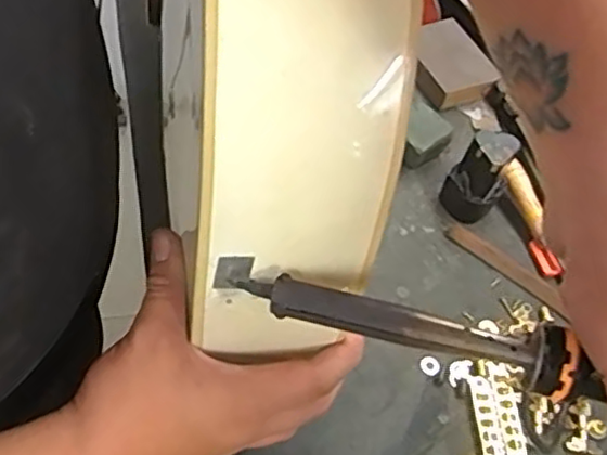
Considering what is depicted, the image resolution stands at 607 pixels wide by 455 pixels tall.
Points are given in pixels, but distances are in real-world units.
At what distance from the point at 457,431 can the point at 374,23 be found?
0.39m

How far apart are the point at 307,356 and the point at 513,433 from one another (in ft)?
0.81

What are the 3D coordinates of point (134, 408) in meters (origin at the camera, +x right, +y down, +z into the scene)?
(-0.086, 0.091, 0.338)

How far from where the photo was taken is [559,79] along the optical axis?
236mm

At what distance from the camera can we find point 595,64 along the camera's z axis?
0.23 m

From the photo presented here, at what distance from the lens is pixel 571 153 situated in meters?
0.24

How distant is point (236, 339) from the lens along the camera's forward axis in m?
0.37

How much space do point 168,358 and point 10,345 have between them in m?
0.09

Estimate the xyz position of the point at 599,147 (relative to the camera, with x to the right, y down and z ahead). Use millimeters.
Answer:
(93, -26, 236)

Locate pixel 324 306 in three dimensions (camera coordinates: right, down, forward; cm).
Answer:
(0.8, 3.5, 31.0)

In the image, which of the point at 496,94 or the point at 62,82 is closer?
the point at 62,82

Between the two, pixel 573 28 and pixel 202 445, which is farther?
pixel 202 445

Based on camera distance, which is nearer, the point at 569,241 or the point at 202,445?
the point at 569,241

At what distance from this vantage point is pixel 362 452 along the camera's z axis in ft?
1.75

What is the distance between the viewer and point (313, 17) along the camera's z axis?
0.26 meters

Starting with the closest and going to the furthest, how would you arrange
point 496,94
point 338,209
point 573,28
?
point 573,28
point 338,209
point 496,94

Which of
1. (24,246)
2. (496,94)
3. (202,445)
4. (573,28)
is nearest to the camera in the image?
(573,28)

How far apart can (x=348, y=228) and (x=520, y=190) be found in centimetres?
39.3

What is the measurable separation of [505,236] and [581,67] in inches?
17.80

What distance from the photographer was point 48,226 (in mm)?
277

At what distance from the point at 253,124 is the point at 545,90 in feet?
0.34

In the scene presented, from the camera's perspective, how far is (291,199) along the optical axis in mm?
297

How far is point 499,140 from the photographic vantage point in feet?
2.00
